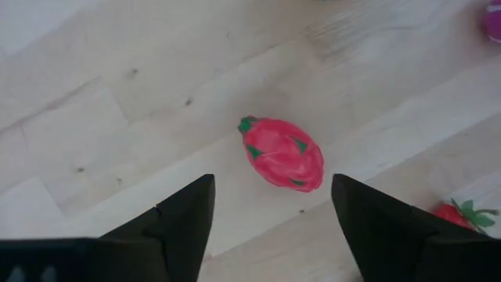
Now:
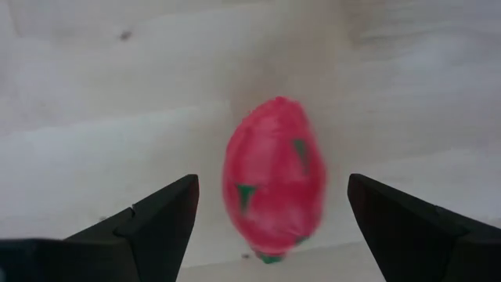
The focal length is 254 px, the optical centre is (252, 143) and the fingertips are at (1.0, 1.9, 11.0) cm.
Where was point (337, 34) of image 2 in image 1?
[309, 58]
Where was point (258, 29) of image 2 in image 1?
[263, 72]
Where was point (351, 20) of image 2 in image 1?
[315, 47]
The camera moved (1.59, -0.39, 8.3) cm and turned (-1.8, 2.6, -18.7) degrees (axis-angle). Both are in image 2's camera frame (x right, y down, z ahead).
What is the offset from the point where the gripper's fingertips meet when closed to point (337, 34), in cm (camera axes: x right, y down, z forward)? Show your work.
In image 1: (309, 58)
Lens distortion: small
With the camera's turn undone = (309, 58) rotated by (1.8, -2.6, 18.7) degrees = (323, 71)
Shift in y = 71 − 34 = 37 px
Pixels from centre = 71 − 143 = -72 px
Depth = (focal length × move down − pixels from centre × move ahead) ÷ shift = (254 × (-0.39) − (-72) × 8.3) ÷ 37 = (-99.06 − (-597.6)) ÷ 37 = 498.54 ÷ 37 = 13.5 cm
Right of the camera = (x − centre x) × depth ÷ focal length = (337 − 252) × 13.5 ÷ 254 = 4.5 cm
Down from the camera = (y − centre y) × depth ÷ focal length = (34 − 143) × 13.5 ÷ 254 = -5.8 cm
From the fingertips = (right, down, depth) − fingertips = (4.5, -5.8, 13.5) − (1.0, 1.9, 11.0) = (3.5, -7.7, 2.5) cm
Between the fingers? no
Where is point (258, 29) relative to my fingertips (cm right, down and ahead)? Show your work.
In image 1: (263, 72)
Lens distortion: small
With the camera's turn undone = (263, 72) rotated by (1.8, -2.6, 18.7) degrees = (275, 69)
Shift in y = 69 − 29 = 40 px
Pixels from centre = 69 − 143 = -74 px
Depth = (focal length × move down − pixels from centre × move ahead) ÷ shift = (254 × (-0.39) − (-74) × 8.3) ÷ 40 = (-99.06 − (-614.2)) ÷ 40 = 515.14 ÷ 40 = 12.9 cm
Right of the camera = (x − centre x) × depth ÷ focal length = (258 − 252) × 12.9 ÷ 254 = 0.3 cm
Down from the camera = (y − centre y) × depth ÷ focal length = (29 − 143) × 12.9 ÷ 254 = -5.8 cm
From the fingertips = (right, down, depth) − fingertips = (0.3, -5.8, 12.9) − (1.0, 1.9, 11.0) = (-0.7, -7.7, 1.9) cm
Between the fingers? no
